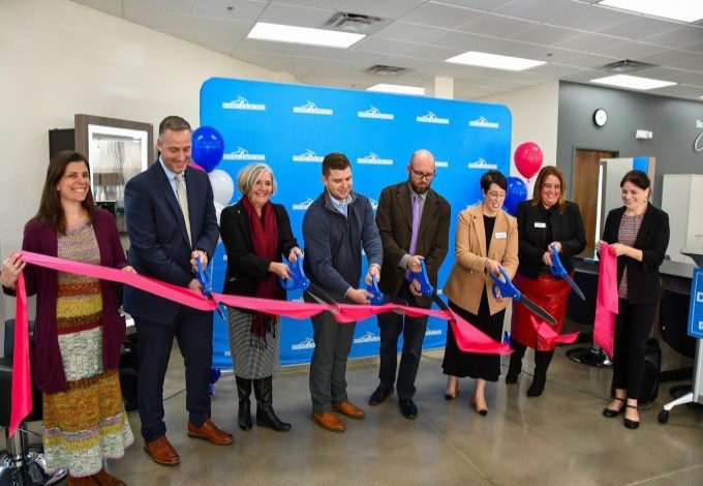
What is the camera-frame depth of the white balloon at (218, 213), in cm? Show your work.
Opposite edges: (224, 205), (218, 224)
True size parallel to the image plane ≈ 13.9 cm
Size in the image = √((224 − 218)² + (224 − 205)²) = 20 px
Focal length ≈ 520 px
Depth = focal length × true size / size in the image = 520 × 13.9 / 20 = 361.4 cm
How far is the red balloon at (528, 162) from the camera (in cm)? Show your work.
Opposite edges: (528, 141), (528, 179)
True size parallel to the image plane ≈ 33.5 cm
Size in the image = 179 − 141 = 38 px
Depth = focal length × true size / size in the image = 520 × 33.5 / 38 = 458.4 cm
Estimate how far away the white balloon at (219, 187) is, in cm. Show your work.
Opposite edges: (218, 168), (227, 205)
True size parallel to the image plane ≈ 25.8 cm
Size in the image = √((227 − 218)² + (205 − 168)²) = 38 px
Depth = focal length × true size / size in the image = 520 × 25.8 / 38 = 353.1 cm
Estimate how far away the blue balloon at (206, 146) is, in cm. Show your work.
Opposite edges: (207, 125), (207, 172)
True size parallel to the image plane ≈ 30.3 cm
Size in the image = 172 − 125 = 47 px
Depth = focal length × true size / size in the image = 520 × 30.3 / 47 = 335.2 cm
